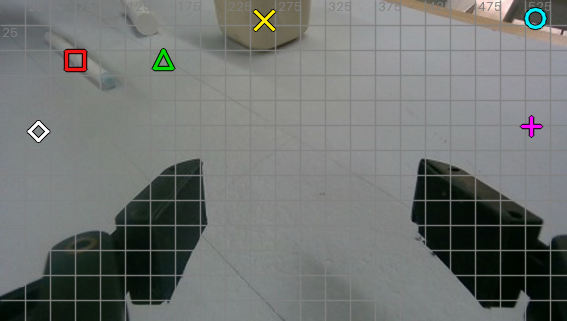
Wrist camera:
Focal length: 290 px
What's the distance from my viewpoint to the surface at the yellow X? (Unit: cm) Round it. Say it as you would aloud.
twenty-seven centimetres
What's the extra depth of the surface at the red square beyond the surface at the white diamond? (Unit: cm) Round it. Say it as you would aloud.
six centimetres
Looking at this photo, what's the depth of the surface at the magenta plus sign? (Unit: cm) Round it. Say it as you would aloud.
twenty-two centimetres
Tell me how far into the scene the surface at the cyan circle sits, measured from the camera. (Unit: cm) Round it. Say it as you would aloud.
one hundred twenty-four centimetres
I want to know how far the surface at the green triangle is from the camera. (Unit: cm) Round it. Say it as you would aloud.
twenty-nine centimetres
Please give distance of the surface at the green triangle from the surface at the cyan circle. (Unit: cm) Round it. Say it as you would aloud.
one hundred sixty-two centimetres
